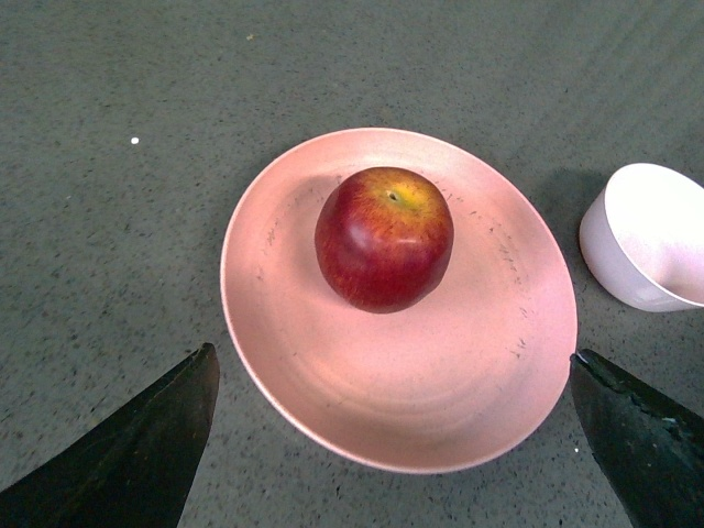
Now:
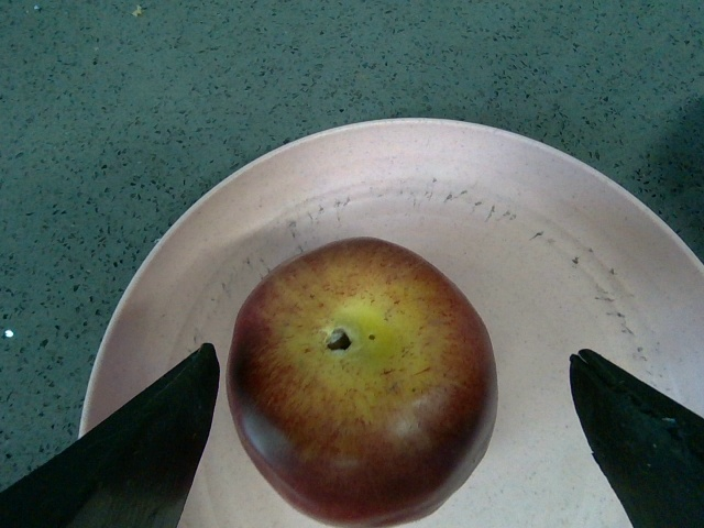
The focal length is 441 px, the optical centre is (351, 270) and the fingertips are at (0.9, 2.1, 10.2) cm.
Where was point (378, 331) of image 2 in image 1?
[410, 196]
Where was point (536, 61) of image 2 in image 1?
[483, 127]
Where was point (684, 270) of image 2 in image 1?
[543, 236]
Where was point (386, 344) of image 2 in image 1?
[413, 201]
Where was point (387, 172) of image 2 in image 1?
[397, 161]
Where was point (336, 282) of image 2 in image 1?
[392, 176]
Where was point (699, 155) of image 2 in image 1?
[562, 196]
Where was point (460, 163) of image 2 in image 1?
[437, 165]
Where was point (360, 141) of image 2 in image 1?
[387, 139]
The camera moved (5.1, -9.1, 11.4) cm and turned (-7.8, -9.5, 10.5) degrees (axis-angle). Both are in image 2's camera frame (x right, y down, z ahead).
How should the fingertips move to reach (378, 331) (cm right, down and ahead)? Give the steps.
In image 1: (410, 196)
Lens distortion: small
With the camera's turn undone = (410, 196) rotated by (7.8, 9.5, -10.5) degrees = (468, 111)
Parallax in y = 111 − 331 = -220 px
Pixels from centre = 111 − 270 = -159 px
Depth = (focal length × move down − pixels from centre × move ahead) / parallax = (441 × (-9.1) − (-159) × 11.4) / (-220) = (-4013.1 − (-1812.6)) / (-220) = -2200.5 / (-220) = 10.0 cm
Right of the camera = (x − centre x) × depth / focal length = (378 − 351) × 10.0 / 441 = 0.6 cm
Down from the camera = (y − centre y) × depth / focal length = (331 − 270) × 10.0 / 441 = 1.4 cm
From the fingertips = (right, down, depth) − fingertips = (0.6, 1.4, 10.0) − (0.9, 2.1, 10.2) = (-0.3, -0.7, -0.2) cm
Would the fingertips close on that exact spot? yes
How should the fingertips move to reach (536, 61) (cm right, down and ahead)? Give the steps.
In image 1: (483, 127)
Lens distortion: small
With the camera's turn undone = (483, 127) rotated by (7.8, 9.5, -10.5) degrees = (540, 13)
Parallax in y = 13 − 61 = -48 px
Pixels from centre = 13 − 270 = -257 px
Depth = (focal length × move down − pixels from centre × move ahead) / parallax = (441 × (-9.1) − (-257) × 11.4) / (-48) = (-4013.1 − (-2929.8)) / (-48) = -1083.3 / (-48) = 22.6 cm
Right of the camera ≈ 9.6 cm
Down from the camera ≈ -10.8 cm
From the fingertips = (right, down, depth) − fingertips = (9.6, -10.8, 22.6) − (0.9, 2.1, 10.2) = (8.7, -12.9, 12.4) cm
Would the fingertips close on that exact spot? no
